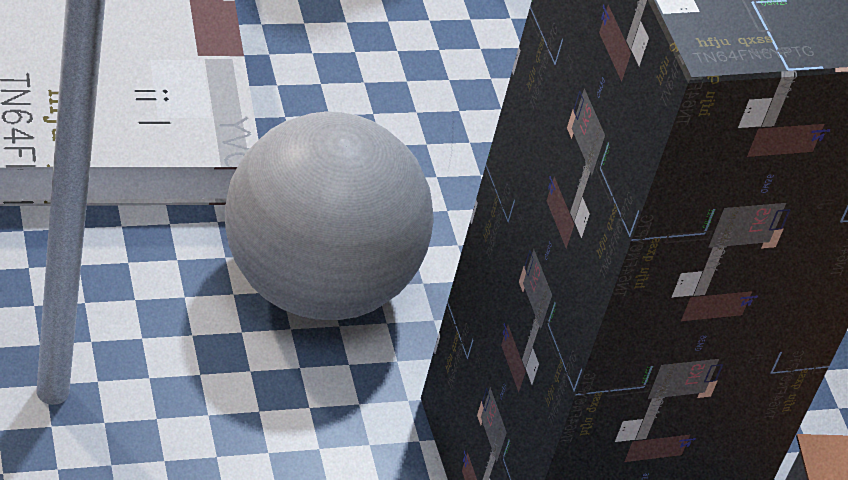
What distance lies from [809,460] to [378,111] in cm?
18.2

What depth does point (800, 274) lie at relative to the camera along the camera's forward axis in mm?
473

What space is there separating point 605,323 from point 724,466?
76mm

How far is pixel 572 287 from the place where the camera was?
0.48m

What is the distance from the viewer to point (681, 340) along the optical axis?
18.91 inches

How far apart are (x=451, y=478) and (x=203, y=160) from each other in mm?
119

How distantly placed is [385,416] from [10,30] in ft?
0.54

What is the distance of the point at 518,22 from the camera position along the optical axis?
2.327 ft

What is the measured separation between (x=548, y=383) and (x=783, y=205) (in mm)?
77

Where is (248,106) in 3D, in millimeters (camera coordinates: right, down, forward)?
(-51, -39, 638)

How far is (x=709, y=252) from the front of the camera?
0.46 meters

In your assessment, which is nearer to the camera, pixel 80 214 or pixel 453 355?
pixel 80 214

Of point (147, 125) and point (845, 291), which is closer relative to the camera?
point (845, 291)

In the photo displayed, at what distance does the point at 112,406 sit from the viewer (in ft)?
1.89

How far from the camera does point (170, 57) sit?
2.121 feet

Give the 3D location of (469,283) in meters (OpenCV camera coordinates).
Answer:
(0.011, 0.011, 0.548)

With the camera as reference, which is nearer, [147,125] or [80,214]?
[80,214]

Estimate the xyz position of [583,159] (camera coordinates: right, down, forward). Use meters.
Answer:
(0.034, -0.017, 0.469)

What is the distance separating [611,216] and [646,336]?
0.108 ft

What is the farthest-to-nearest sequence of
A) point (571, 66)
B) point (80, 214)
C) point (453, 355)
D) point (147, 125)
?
point (147, 125)
point (453, 355)
point (80, 214)
point (571, 66)

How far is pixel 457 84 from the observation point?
68.4 cm

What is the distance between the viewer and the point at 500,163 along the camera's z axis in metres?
0.52

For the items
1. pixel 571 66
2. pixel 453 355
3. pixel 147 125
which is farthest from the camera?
pixel 147 125
